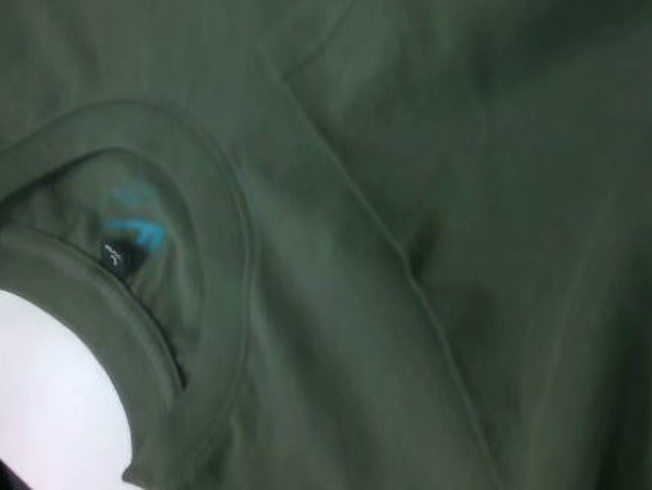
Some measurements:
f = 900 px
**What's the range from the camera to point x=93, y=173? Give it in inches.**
14.9 in.

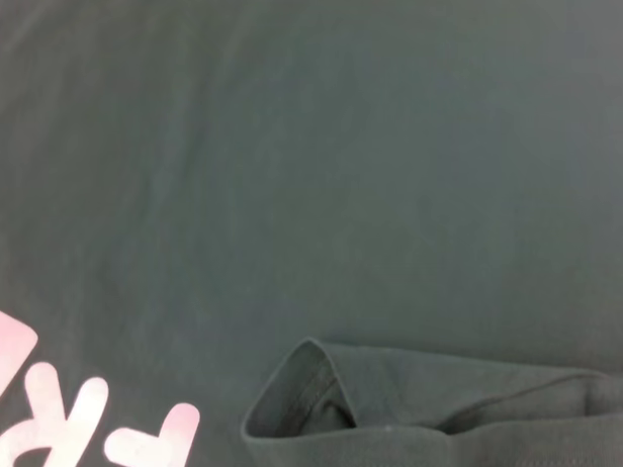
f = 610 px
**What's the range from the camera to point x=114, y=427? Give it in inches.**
9.0 in.

